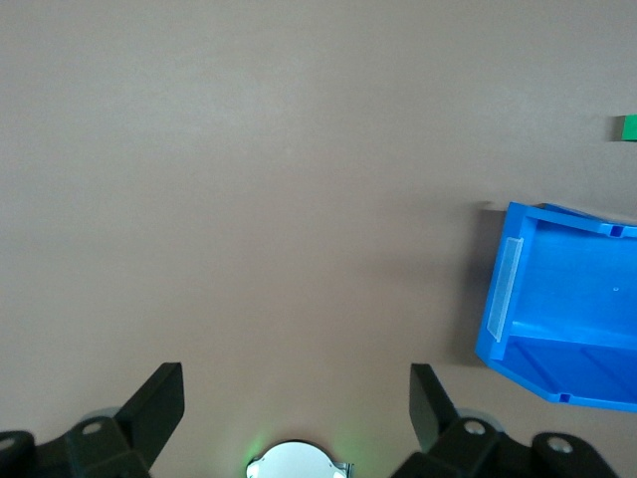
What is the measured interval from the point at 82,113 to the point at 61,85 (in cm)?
4.7

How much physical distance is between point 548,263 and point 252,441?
0.577m

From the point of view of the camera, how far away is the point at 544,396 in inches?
18.92

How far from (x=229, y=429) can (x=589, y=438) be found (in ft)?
2.013

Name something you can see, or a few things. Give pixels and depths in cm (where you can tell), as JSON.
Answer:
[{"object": "green cube", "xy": [626, 126]}, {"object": "blue bin", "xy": [498, 319], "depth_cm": 53.8}]

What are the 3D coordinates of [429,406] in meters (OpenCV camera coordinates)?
(0.035, 0.053, 0.123)

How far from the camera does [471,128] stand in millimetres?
539

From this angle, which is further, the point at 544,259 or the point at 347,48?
the point at 544,259

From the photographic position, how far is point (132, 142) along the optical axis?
0.575m

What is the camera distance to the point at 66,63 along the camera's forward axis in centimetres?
55.4

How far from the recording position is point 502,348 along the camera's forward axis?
1.754ft

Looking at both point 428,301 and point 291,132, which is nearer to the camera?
point 291,132

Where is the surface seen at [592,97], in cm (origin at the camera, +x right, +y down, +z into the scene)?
(36.9, -19.8, 51.9)

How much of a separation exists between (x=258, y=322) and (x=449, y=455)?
562 millimetres

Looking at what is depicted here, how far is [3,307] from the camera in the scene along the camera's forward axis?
0.656m

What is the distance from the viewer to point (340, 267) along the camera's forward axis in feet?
1.966

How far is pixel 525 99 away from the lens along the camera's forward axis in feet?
1.724
